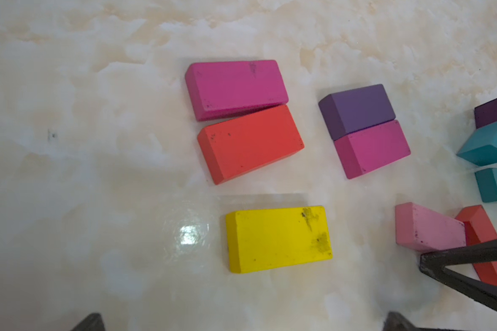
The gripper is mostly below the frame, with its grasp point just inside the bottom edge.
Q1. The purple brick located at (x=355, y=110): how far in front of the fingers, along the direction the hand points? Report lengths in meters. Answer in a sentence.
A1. Counting only the direction the gripper points, the purple brick located at (x=355, y=110) is ahead of the jaw tips by 0.140 m.

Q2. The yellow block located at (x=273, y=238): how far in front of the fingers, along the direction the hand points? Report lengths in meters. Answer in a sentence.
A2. Counting only the direction the gripper points, the yellow block located at (x=273, y=238) is ahead of the jaw tips by 0.059 m.

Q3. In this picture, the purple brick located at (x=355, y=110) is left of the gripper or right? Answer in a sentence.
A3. The purple brick located at (x=355, y=110) lies to the gripper's right.

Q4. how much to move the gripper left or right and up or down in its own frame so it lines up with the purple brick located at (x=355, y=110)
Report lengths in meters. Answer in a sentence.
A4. The in-plane displacement from the gripper axis to the purple brick located at (x=355, y=110) amounts to 0.080 m to the right and 0.031 m up.

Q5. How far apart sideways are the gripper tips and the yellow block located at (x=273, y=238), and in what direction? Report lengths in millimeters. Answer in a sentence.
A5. Measured left/right from the fingertips, the yellow block located at (x=273, y=238) sits 15 mm to the right.

